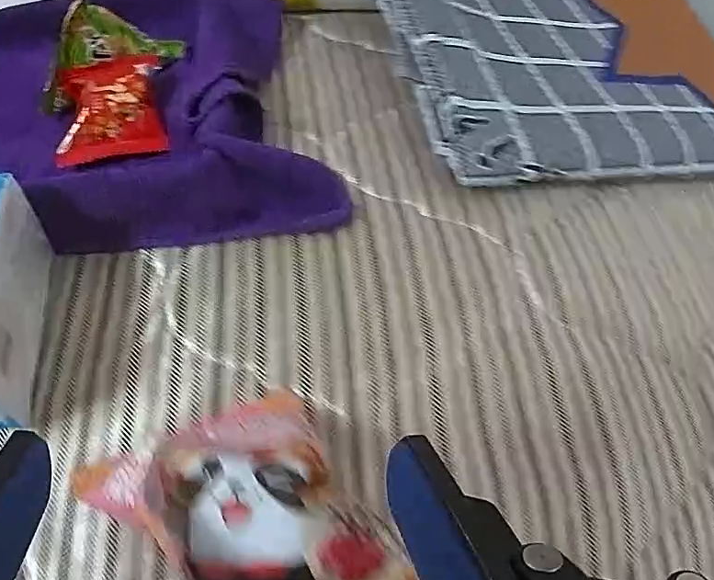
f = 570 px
**Question:** camera to point (483, 530) distance pls
I need it in cm.
**Answer:** 8.4 centimeters, roughly.

**Question:** What is the direct line distance between point (359, 386) and point (213, 167), in cm?
**Answer:** Somewhere around 10.1 centimeters.

**Question:** Could you estimate how far point (369, 116) is from the camera, in cm?
**Answer:** 30.3 centimeters, roughly.

